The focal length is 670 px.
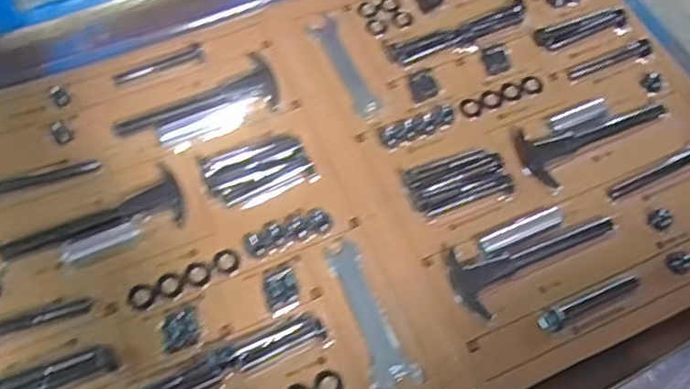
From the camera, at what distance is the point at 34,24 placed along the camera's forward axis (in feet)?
2.16

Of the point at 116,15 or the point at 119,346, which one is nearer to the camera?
the point at 119,346

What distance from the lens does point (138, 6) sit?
0.64 metres

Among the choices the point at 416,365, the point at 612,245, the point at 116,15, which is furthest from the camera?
the point at 116,15

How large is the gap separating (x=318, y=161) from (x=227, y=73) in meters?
0.12

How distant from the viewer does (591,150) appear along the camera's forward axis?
542mm

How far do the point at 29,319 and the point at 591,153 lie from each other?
17.46 inches

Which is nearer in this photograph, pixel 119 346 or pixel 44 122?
pixel 119 346

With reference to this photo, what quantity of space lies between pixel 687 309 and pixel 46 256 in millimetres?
476

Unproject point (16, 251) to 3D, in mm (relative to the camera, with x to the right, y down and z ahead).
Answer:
(-239, 42, 496)

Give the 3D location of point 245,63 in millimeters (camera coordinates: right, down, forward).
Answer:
(-87, -114, 586)

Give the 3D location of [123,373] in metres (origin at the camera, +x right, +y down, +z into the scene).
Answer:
(-0.148, 0.120, 0.454)

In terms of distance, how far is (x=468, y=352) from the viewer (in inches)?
17.89

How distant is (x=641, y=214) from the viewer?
51.1 cm

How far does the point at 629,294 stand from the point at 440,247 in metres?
0.14

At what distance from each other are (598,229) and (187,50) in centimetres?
37.4

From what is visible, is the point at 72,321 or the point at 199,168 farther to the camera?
the point at 199,168

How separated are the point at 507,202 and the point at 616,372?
0.483 ft

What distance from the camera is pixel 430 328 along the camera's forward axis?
464 millimetres

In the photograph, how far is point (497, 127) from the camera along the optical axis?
0.55 metres

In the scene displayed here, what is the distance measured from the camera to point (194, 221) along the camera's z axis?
508 millimetres

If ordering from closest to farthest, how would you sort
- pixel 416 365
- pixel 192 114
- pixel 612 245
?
1. pixel 416 365
2. pixel 612 245
3. pixel 192 114

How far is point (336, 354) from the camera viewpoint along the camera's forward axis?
1.507 ft
